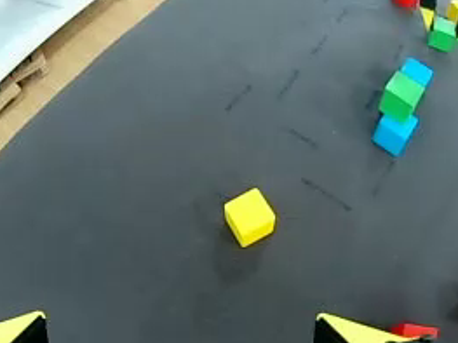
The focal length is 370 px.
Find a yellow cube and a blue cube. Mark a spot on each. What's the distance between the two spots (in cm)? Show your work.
Yellow cube: pixel (249, 213), depth ≈ 27.7 cm
Blue cube: pixel (392, 134), depth ≈ 28.5 cm
Difference in the image plane ≈ 15.2 cm
Depth difference = 28.5 - 27.7 = 0.8 cm
Straight-line distance = √(difference in the image plane² + depth difference²) = √(15.2² + 0.8²) = 15.2 cm
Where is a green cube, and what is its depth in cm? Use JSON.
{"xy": [403, 91], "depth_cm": 26.4}
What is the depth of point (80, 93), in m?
0.406
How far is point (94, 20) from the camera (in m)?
1.636
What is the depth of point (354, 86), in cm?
34.4
